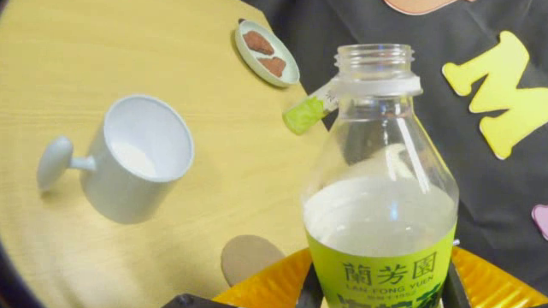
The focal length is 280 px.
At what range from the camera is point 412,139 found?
0.085m

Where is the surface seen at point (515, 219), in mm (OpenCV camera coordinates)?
(602, 220, 493)

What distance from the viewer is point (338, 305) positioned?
0.105m

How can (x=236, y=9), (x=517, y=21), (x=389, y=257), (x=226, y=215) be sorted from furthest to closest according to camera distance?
(x=236, y=9), (x=517, y=21), (x=226, y=215), (x=389, y=257)

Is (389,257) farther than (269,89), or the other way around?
(269,89)

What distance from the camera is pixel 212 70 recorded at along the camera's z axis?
1.675ft

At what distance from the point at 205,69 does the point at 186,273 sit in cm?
39.5

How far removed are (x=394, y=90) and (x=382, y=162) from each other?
0.092 feet

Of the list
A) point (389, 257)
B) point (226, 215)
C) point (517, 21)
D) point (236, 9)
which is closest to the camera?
point (389, 257)

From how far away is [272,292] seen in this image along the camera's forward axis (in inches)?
4.09

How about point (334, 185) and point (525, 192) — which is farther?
point (525, 192)

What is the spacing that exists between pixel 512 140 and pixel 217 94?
694 mm

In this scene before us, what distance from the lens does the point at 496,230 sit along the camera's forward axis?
0.525 meters

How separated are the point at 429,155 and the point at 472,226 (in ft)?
2.266

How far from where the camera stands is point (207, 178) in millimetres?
362

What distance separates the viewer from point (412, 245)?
7.8 cm

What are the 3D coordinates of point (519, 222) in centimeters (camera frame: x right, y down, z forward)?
(61.2, 23.0, 48.7)

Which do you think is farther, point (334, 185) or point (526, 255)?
point (526, 255)

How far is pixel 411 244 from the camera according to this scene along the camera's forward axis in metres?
0.078

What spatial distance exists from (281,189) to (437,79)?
494 millimetres

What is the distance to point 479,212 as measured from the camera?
0.551 meters

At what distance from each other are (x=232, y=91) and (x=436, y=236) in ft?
1.618

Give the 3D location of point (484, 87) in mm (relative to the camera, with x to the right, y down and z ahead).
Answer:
(509, -194, 518)
